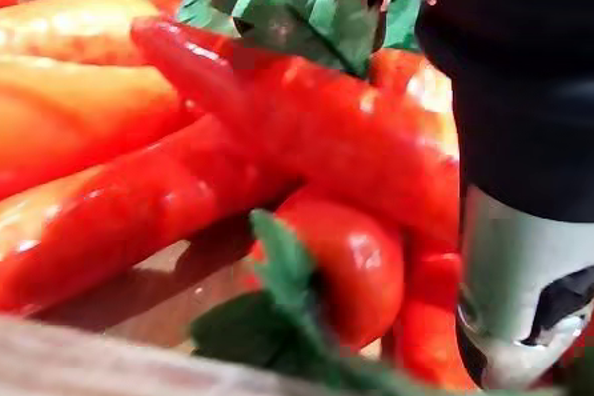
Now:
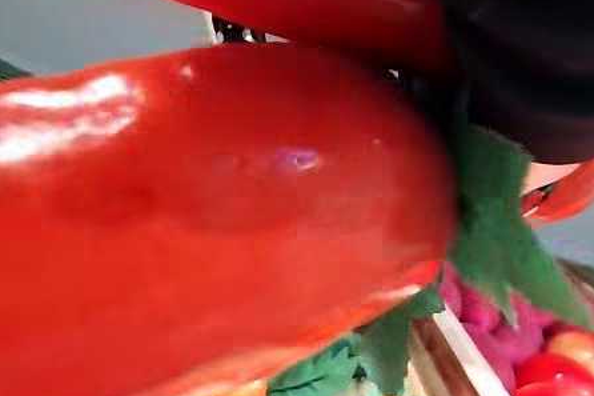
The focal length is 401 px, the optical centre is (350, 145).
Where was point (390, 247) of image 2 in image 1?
moved
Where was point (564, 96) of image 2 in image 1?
moved
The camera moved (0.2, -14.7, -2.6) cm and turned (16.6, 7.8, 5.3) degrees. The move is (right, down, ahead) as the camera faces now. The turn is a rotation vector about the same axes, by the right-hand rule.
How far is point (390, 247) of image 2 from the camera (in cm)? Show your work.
In image 1: it moved, so can't triangulate
Depth ≈ 7.4 cm
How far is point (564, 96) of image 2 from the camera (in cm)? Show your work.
In image 1: it moved, so can't triangulate
Depth ≈ 6.6 cm
